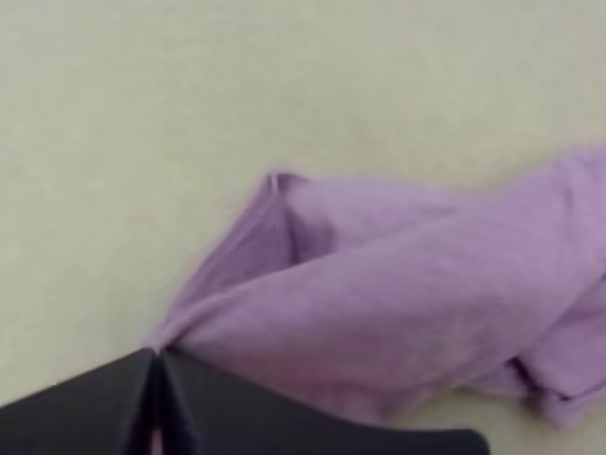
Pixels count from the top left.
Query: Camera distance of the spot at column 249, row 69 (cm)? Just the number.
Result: 24.5
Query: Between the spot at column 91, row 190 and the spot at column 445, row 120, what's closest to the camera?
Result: spot at column 91, row 190
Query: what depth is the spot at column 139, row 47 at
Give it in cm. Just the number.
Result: 24.9
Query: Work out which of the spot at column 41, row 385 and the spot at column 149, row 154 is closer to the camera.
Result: spot at column 41, row 385
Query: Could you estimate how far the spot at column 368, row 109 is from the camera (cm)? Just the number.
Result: 23.9
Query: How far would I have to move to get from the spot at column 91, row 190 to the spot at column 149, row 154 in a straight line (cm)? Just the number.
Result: 3.2
